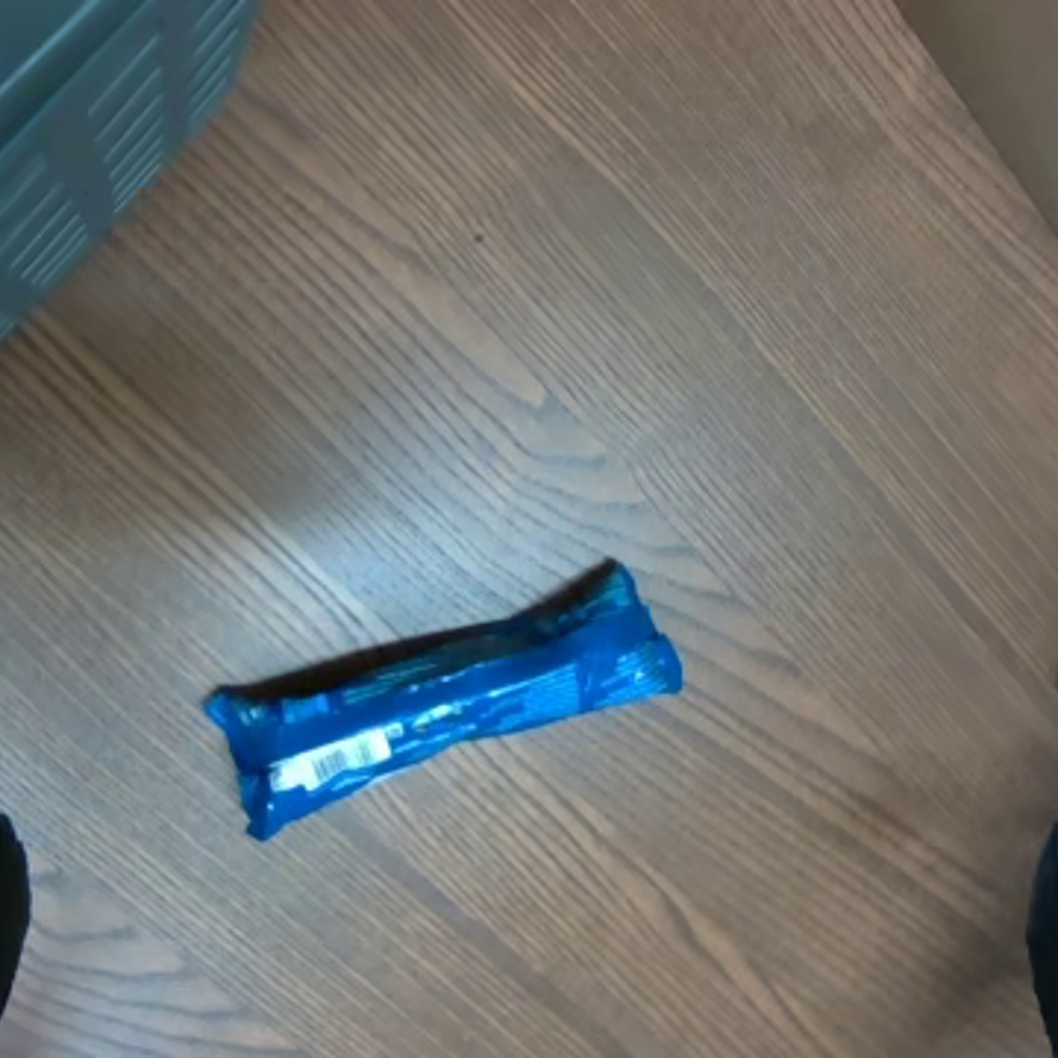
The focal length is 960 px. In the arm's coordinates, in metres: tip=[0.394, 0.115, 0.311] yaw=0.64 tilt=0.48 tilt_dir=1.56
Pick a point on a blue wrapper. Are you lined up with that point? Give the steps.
Blue wrapper: at (574, 659)
Where the gripper would land: (287, 549)
Error right in the picture ≈ 0.115 m
Error up in the picture ≈ -0.045 m
Picture right, in the arm's axes = (cos(yaw), sin(yaw)) = (cos(0.64), sin(0.64)) = (0.802, 0.597)
Picture up, in the arm's axes = (-sin(yaw), cos(yaw)) = (-0.597, 0.802)
Move = error right × picture right + error up × picture up = 0.115 × (0.802, 0.597) + (-0.045) × (-0.597, 0.802) = (0.119, 0.033) m
Target = tip + move = (0.394, 0.115) + (0.119, 0.033) = (0.513, 0.148) m
Distance to move = √(0.119² + 0.033²) = 0.123 m
Lined up (within 0.02 m)? 0.123 ≥ 0.02, so no
